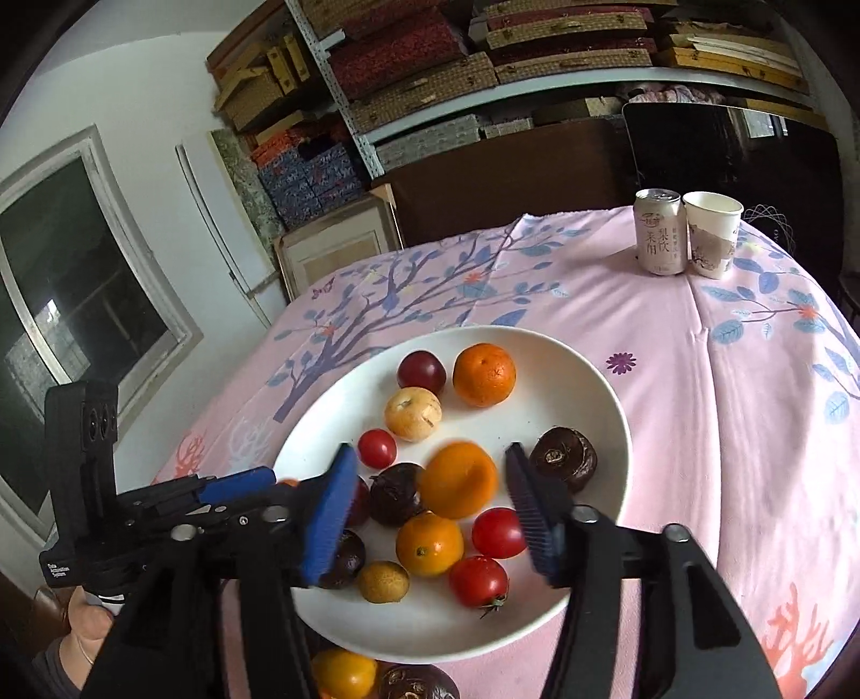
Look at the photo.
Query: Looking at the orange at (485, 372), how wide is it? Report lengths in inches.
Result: 1.9 inches
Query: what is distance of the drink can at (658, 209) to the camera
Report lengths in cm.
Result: 25.8 centimetres
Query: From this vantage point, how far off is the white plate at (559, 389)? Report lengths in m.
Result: 0.222 metres
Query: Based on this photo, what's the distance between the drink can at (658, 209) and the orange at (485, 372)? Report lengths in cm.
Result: 26.2 centimetres
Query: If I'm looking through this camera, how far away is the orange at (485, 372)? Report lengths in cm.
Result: 22.9 centimetres
